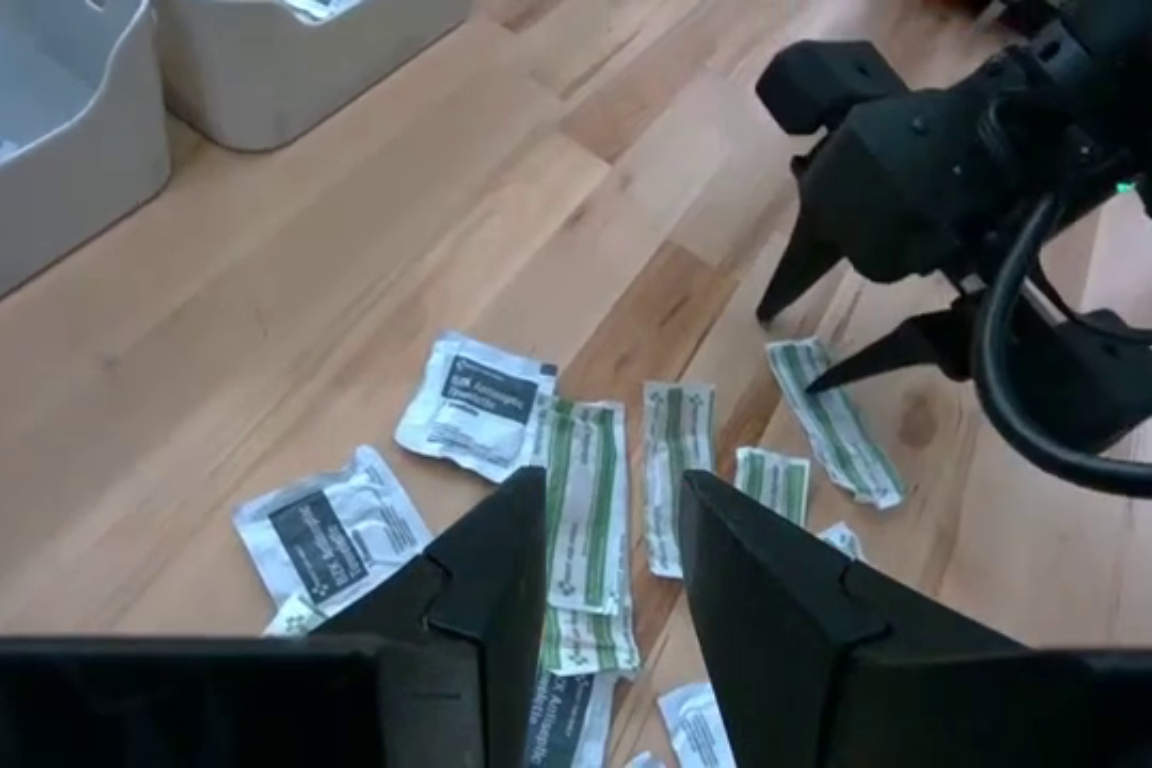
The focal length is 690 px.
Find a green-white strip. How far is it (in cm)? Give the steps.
Position in the image: (852, 457)
Opposite edges: (783, 342), (883, 508)
Size in pixels = √((883 - 783)² + (508 - 342)²) = 194 px
Actual size ≈ 8.7 cm
Distance = focal length · actual size / size in pixels = 690 · 8.7 / 194 = 30.9 cm
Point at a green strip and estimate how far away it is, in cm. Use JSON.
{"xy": [604, 476], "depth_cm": 27.4}
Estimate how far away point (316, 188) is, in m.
0.305
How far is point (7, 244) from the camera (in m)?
0.233
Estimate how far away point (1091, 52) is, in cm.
20.4
